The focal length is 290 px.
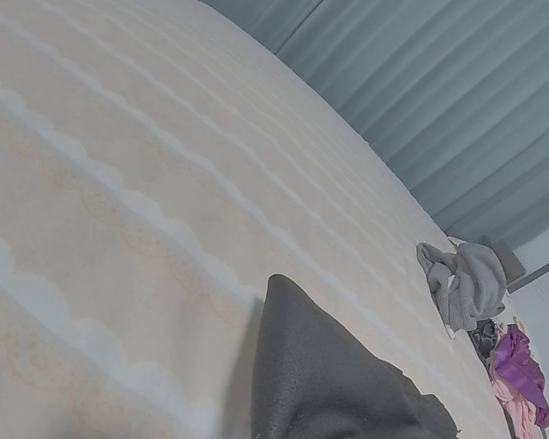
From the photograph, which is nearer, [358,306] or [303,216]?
[358,306]

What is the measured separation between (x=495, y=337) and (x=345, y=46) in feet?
4.546

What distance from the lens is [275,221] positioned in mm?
236

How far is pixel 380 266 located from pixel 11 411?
0.357 m

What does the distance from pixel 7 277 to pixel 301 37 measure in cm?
162.1

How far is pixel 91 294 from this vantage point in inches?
4.03

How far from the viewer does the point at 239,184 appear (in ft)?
0.778

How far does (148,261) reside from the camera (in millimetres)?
132

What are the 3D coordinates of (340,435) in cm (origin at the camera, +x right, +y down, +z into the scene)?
(3.3, 10.1, 11.2)

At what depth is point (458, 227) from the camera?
5.086 feet

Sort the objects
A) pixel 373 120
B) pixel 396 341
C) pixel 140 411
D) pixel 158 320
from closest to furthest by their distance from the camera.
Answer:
pixel 140 411 → pixel 158 320 → pixel 396 341 → pixel 373 120

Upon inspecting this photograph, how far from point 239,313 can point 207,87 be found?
301 mm

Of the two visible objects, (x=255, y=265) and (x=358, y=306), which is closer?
(x=255, y=265)

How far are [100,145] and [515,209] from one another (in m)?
1.922

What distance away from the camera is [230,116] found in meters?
0.331

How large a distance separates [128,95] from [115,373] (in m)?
0.218

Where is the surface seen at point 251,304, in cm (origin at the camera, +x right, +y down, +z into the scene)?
(-1.3, 4.7, 15.7)

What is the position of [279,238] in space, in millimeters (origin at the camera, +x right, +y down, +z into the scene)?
(4, 14, 224)

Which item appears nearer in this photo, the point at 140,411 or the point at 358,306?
the point at 140,411

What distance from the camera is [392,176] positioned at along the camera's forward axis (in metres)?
1.093

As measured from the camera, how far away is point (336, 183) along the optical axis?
1.426 feet

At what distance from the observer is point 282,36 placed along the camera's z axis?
1411 mm

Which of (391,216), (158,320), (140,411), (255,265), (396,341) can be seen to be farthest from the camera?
(391,216)
